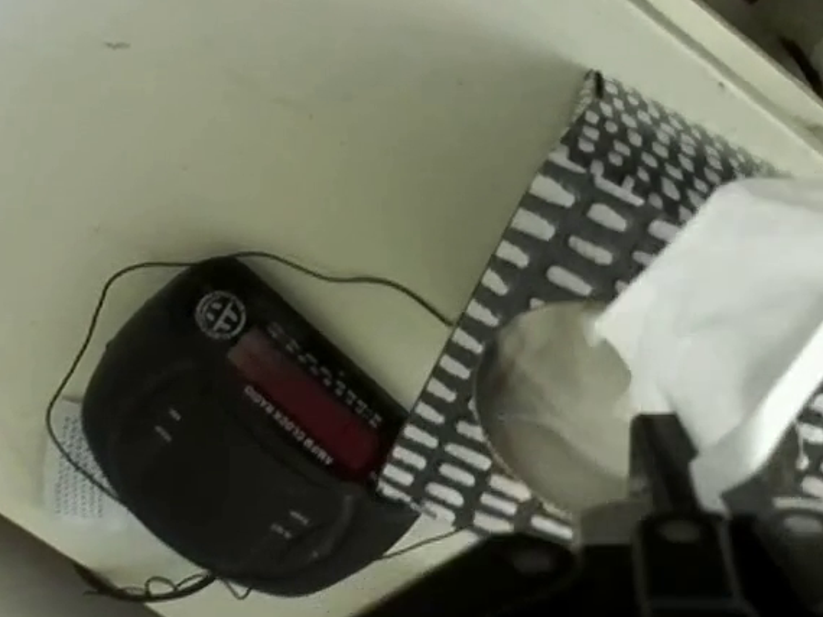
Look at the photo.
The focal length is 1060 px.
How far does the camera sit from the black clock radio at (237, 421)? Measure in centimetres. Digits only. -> 40.5
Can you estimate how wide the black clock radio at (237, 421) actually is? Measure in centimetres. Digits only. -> 13.5
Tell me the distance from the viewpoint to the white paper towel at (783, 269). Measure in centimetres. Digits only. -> 15.1
